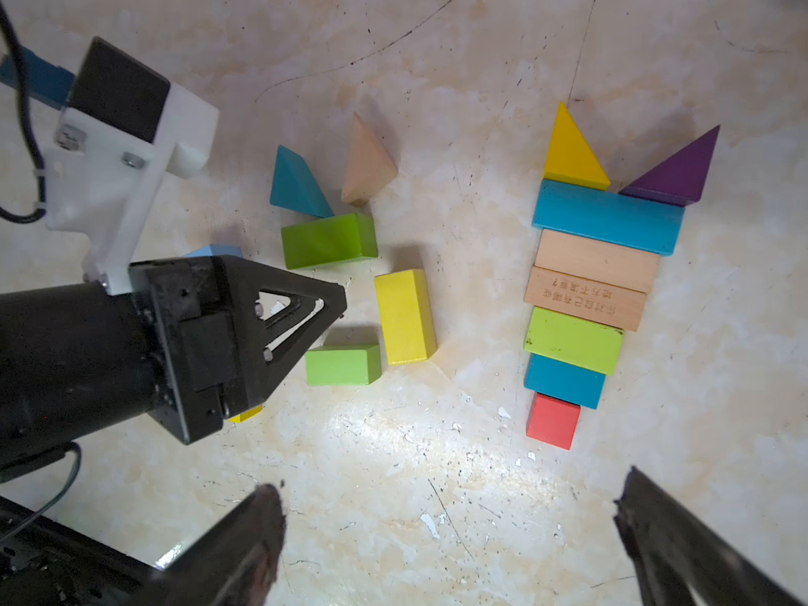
To bring the tool in line with the red cube at (x=551, y=421), nudge it right.
Getting the TCP in line with the blue bar at (x=609, y=217) takes 0.100 metres to the right and 0.032 metres up.
The gripper is lined up with the yellow wedge at (x=573, y=155) once it moves 0.073 metres to the right and 0.067 metres up.
For the fingers to line up with the blue block at (x=563, y=381), the hand should shift 0.075 metres to the right.
Lining up the fingers on the purple wedge at (x=678, y=172) means moving them 0.132 metres to the right and 0.059 metres up.
The distance separating the light green bar at (x=573, y=341) from the fingertips is 0.165 metres.
The forward offset of the purple wedge at (x=678, y=172) from the gripper's fingertips along the gripper's axis is 0.157 metres.
